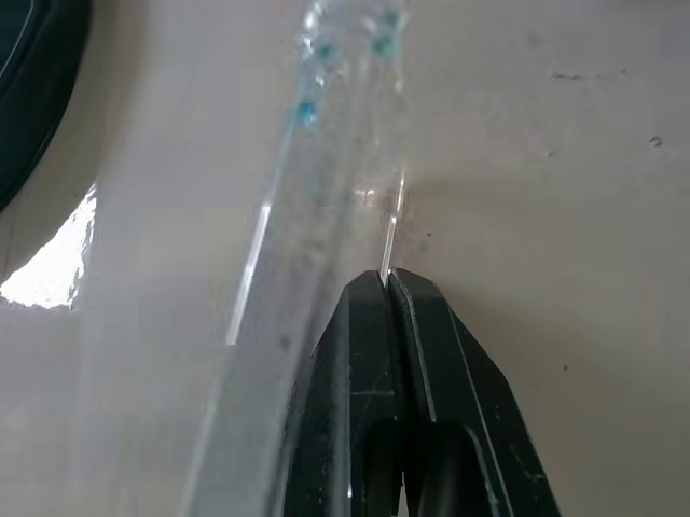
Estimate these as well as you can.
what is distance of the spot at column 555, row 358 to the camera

86 mm

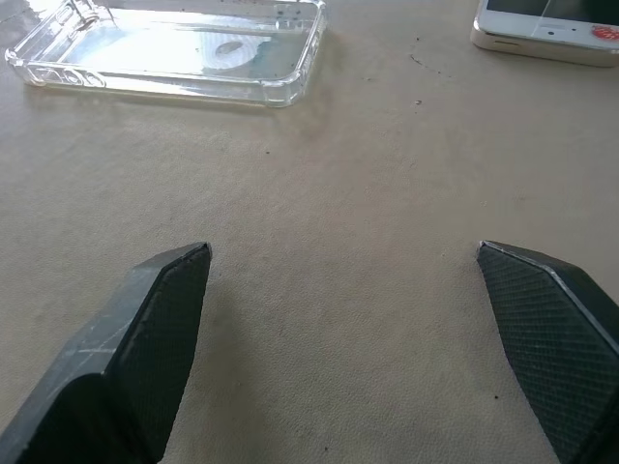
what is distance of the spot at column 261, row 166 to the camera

124 mm

